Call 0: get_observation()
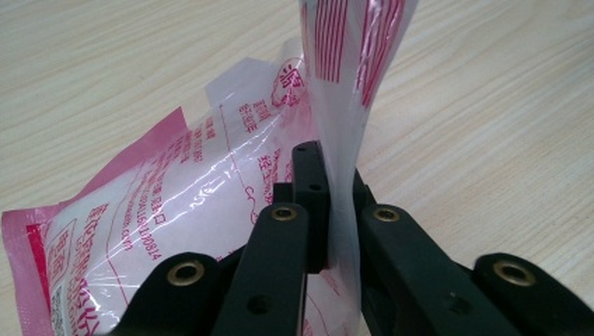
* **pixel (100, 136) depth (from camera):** 18.2 cm.
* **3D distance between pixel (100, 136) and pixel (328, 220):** 16.3 cm.
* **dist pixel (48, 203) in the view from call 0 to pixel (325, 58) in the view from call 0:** 16.8 cm.
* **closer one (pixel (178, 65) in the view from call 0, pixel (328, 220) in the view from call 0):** Pixel (328, 220) in the view from call 0.
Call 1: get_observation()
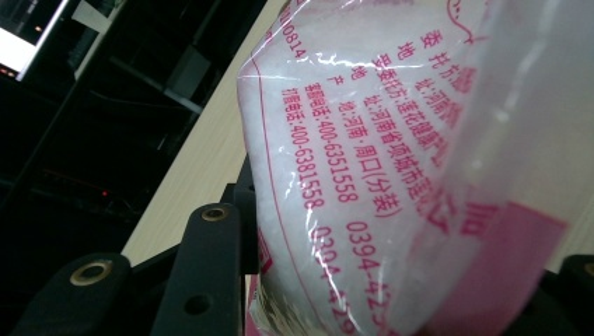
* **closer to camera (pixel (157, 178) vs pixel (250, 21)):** Pixel (250, 21).
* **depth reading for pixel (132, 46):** 141.4 cm.
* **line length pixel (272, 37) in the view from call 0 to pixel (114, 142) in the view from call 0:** 12.5 cm.
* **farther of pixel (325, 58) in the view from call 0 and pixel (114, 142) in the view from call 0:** Pixel (114, 142) in the view from call 0.
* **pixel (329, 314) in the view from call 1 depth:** 6.5 cm.
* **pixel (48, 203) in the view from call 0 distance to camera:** 16.1 cm.
